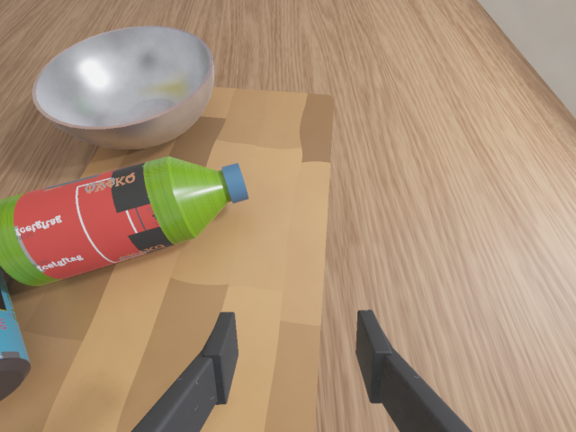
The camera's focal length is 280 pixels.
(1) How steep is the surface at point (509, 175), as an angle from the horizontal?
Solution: 0°.
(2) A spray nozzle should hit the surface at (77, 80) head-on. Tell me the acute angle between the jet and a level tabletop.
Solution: 26°.
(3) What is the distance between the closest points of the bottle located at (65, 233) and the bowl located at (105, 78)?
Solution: 1.4 inches.
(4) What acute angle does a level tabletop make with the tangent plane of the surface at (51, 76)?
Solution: 83°.
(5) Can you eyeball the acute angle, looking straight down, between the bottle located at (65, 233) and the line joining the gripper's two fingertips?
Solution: 19°.
